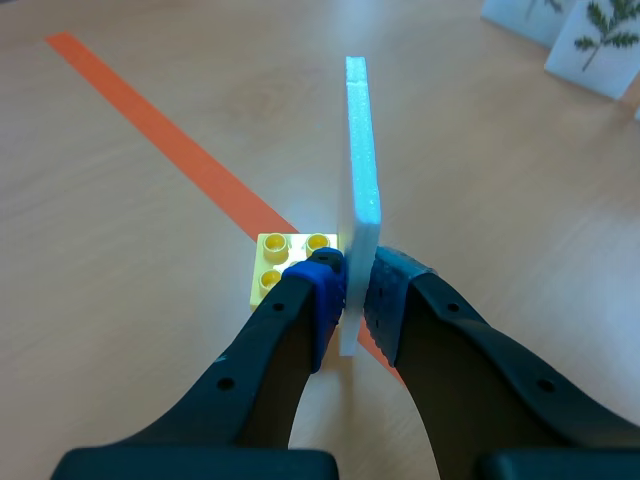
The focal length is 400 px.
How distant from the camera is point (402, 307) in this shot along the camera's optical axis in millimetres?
100

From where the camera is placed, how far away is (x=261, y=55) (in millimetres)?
302

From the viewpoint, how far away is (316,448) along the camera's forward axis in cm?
13.6

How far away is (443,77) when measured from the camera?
0.934 ft

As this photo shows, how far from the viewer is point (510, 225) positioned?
198 millimetres

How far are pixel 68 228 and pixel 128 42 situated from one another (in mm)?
199

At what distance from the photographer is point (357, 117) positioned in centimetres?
9.9

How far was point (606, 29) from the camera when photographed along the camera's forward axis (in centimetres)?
25.6

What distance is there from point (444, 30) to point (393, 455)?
1.090 feet

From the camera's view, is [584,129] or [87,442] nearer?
[87,442]

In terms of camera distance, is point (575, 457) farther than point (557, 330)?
No

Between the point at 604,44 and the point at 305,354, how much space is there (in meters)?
0.300

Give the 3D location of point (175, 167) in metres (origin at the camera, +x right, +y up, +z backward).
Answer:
(-0.084, 0.046, -0.223)

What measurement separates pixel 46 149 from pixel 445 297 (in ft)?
0.823

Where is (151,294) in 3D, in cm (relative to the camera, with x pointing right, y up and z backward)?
(-7.6, -2.0, -17.3)

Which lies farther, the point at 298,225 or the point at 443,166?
the point at 443,166

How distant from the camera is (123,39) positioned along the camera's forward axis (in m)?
0.318
